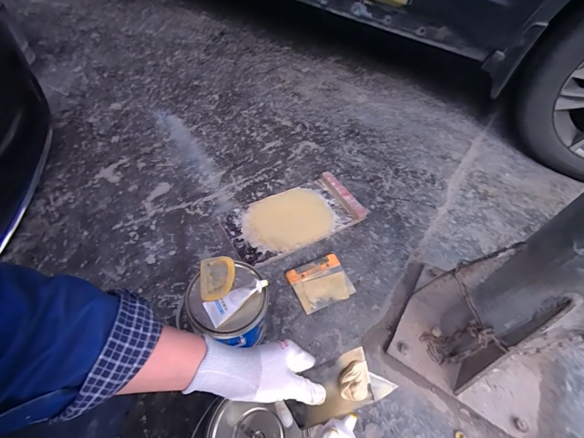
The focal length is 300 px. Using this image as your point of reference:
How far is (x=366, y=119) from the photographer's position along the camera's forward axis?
1.311 m

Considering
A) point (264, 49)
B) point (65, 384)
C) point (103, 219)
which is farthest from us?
point (264, 49)

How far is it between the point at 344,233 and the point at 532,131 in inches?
35.14

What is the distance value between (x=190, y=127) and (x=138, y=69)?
0.521 meters

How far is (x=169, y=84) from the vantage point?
1335 millimetres

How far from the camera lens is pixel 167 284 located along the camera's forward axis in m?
0.747

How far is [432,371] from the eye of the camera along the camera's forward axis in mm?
670

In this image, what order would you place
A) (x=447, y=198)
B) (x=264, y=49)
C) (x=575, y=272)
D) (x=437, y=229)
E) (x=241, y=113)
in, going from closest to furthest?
(x=575, y=272)
(x=437, y=229)
(x=447, y=198)
(x=241, y=113)
(x=264, y=49)

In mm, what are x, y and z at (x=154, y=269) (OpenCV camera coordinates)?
(-352, 130, 775)

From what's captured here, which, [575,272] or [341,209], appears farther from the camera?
[341,209]

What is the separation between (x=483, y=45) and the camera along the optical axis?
1097 mm

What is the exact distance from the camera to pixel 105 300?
12.00 inches

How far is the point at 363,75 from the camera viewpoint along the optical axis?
157.7 centimetres

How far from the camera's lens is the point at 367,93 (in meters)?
1.457

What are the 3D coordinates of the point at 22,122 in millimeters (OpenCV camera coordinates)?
(-776, -277, 870)

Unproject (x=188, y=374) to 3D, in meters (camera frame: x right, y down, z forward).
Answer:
(-0.112, 0.168, 0.326)

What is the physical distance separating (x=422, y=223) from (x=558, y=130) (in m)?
0.673

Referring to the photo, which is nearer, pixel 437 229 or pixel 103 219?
pixel 103 219

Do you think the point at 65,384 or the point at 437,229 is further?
the point at 437,229

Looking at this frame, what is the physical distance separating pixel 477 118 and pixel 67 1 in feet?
7.257

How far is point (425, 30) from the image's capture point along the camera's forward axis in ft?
3.788

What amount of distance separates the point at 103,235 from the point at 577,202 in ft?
3.275

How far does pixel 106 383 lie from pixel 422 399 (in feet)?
2.066
